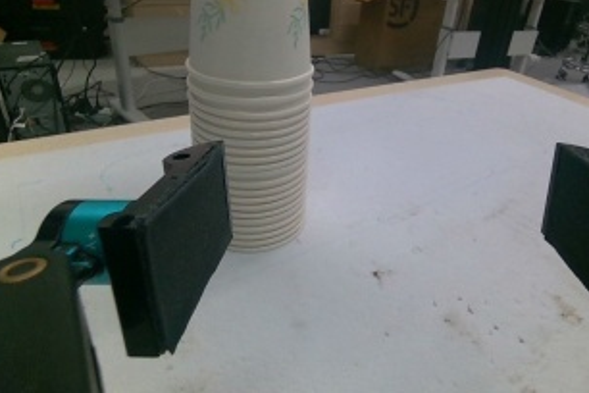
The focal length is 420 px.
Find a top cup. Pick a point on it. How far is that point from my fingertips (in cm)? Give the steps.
Where the fingertips would meet: pixel (386, 189), depth ≈ 11.4 cm
Top cup: pixel (249, 39), depth ≈ 20.4 cm
Ahead = object depth − fingertip depth = 20.4 − 11.4 = 9.0 cm
Right of the fingertips ≈ -5.9 cm
Down from the fingertips ≈ -6.7 cm
Straight-line distance = √(ahead² + right² + down²) = √(9.0² + (-5.9)² + (-6.7)²) = 12.7 cm
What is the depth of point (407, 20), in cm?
265.3
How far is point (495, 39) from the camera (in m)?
1.425
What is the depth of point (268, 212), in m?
0.258
